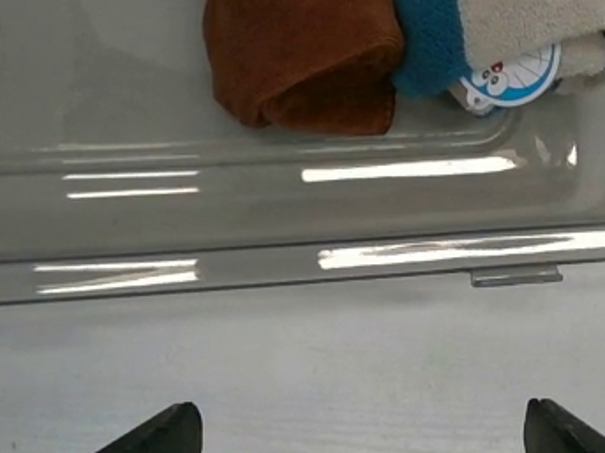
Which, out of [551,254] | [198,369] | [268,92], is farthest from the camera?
[198,369]

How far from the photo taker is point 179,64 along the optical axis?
337mm

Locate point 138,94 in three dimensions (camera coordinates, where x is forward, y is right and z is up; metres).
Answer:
(0.335, -0.073, 0.059)

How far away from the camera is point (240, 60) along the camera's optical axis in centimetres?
28.5

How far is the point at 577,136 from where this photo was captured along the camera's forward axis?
0.344 m

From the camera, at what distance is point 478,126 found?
1.121ft

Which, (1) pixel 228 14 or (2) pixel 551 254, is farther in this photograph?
(1) pixel 228 14

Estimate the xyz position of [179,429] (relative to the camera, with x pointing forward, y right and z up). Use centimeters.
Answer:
(13.4, -2.4, -3.9)

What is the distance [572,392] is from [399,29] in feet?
0.653

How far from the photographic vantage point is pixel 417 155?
0.339 metres

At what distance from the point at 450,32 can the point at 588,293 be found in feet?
0.519

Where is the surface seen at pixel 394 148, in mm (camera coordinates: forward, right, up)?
(339, 45, 38)

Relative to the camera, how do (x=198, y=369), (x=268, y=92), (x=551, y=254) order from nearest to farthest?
(x=551, y=254) < (x=268, y=92) < (x=198, y=369)

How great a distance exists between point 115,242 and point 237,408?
0.095 metres

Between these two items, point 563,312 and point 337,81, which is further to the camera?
point 563,312

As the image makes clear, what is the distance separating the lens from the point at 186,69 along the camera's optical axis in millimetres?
337

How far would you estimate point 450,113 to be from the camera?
13.42 inches

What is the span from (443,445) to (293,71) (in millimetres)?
191

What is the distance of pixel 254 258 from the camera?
0.261 metres

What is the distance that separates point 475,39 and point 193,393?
7.89 inches

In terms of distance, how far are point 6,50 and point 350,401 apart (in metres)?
0.222

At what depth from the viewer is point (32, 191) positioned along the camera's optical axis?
33.0 centimetres

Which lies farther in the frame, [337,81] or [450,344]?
[450,344]
